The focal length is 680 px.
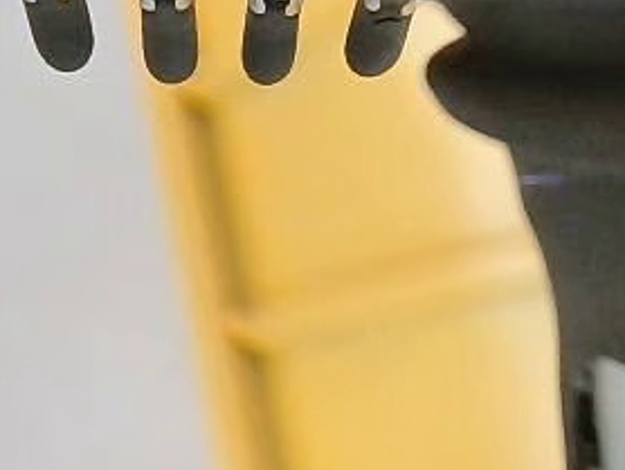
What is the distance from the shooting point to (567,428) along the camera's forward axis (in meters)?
0.094

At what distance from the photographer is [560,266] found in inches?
3.60

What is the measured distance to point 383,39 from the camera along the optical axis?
7.02 inches

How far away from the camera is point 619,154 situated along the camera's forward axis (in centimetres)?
7.1

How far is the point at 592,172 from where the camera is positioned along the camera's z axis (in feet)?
0.249

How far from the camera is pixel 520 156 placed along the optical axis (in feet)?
0.245

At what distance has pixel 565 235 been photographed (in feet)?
0.287

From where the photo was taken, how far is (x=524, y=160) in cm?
7.6

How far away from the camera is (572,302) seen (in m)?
0.094
